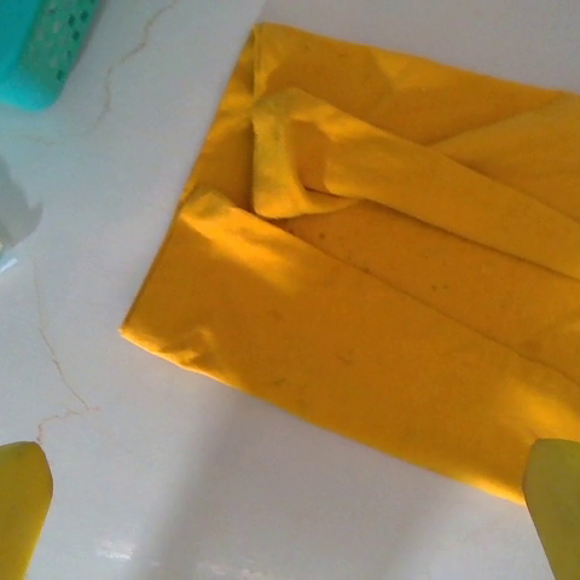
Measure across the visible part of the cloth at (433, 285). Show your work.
Physical span: about 21.2 cm
Edge pixels: (373, 446), (510, 82)
Span in the image = sqrt((510 - 373)^2 + (446 - 82)^2) = 389 px
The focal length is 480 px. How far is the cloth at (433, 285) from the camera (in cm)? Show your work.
Distance = focal length * physical span / span in the image = 480 * 21.2 / 389 = 26.2 cm
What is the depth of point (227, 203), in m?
0.242
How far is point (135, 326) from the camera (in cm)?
24.0
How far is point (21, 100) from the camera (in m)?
0.216
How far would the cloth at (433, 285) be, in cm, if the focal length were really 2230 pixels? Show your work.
Distance = focal length * physical span / span in the image = 2230 * 21.2 / 389 = 121.5 cm
